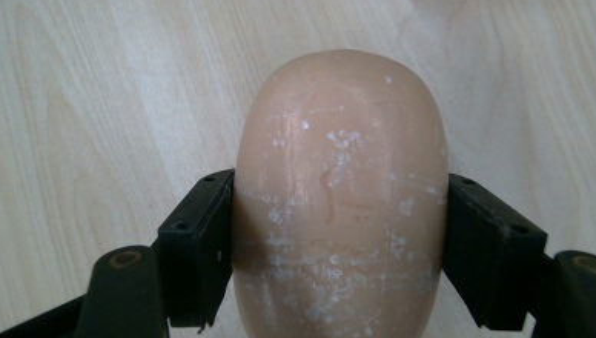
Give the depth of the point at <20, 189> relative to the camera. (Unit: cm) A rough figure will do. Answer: 15 cm.
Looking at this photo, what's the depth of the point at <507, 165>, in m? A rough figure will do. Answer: 0.14 m.
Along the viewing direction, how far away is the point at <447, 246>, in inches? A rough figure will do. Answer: 3 in.
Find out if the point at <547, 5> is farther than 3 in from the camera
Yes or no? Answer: Yes.
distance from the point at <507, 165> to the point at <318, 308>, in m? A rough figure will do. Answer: 0.11 m.
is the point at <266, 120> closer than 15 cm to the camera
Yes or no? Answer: Yes.
